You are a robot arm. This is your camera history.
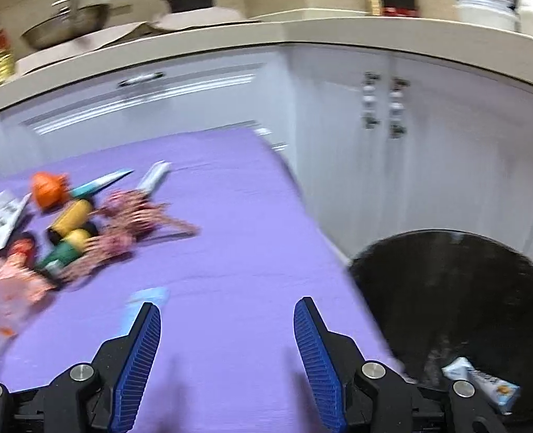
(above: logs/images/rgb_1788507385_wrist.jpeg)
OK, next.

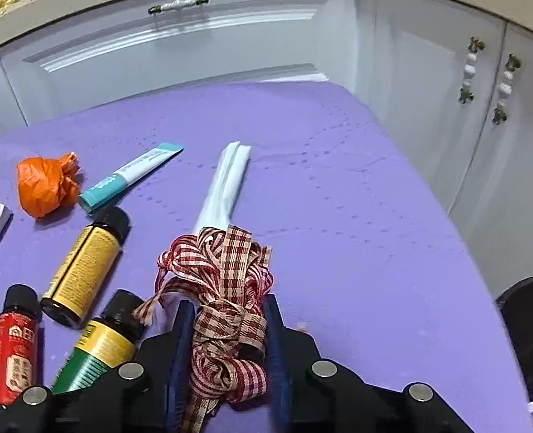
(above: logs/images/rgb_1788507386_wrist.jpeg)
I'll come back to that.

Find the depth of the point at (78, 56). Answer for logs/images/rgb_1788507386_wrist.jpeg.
52.3 centimeters.
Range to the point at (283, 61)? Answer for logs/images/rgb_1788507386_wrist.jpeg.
69.5 centimeters.
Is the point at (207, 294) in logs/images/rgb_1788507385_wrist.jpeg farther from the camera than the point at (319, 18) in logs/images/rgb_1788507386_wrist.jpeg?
No.
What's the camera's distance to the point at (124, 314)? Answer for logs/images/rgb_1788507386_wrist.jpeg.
12.2 centimeters.
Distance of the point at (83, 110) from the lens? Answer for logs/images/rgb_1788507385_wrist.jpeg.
69.6 centimeters.
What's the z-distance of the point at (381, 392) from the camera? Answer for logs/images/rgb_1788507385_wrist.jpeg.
6.7 centimeters.
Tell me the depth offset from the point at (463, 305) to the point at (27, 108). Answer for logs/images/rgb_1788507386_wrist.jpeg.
40.0 centimeters.
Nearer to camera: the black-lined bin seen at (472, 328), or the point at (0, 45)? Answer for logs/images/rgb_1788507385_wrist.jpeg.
The black-lined bin seen at (472, 328).
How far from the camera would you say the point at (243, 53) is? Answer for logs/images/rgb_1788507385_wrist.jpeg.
80.2 centimeters.
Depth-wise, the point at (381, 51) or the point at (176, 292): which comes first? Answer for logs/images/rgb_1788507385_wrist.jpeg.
The point at (176, 292).
